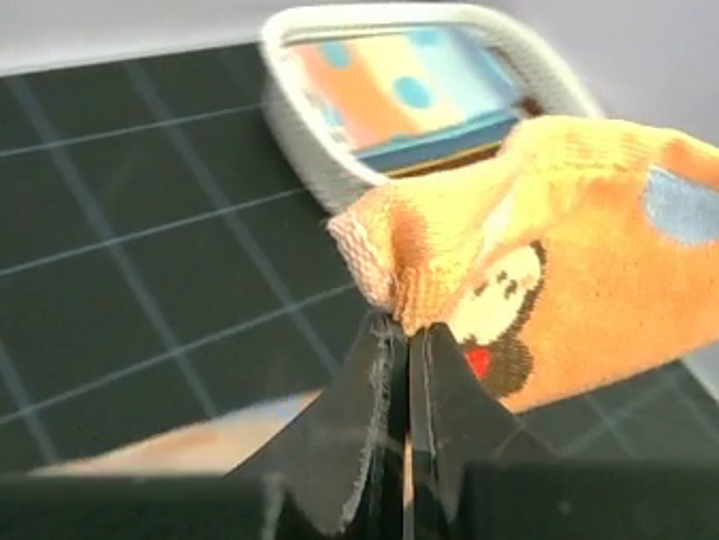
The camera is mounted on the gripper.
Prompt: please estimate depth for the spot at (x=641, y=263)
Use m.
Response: The spot at (x=641, y=263) sits about 0.238 metres away.

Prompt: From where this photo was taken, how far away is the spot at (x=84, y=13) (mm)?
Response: Roughly 749 millimetres.

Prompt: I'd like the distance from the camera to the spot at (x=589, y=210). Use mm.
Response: About 229 millimetres from the camera.

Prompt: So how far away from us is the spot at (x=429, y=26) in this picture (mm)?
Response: Its depth is about 891 millimetres.

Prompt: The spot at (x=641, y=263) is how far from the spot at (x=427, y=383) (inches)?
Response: ~5.8 inches

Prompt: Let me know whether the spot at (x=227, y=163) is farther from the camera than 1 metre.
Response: Nope

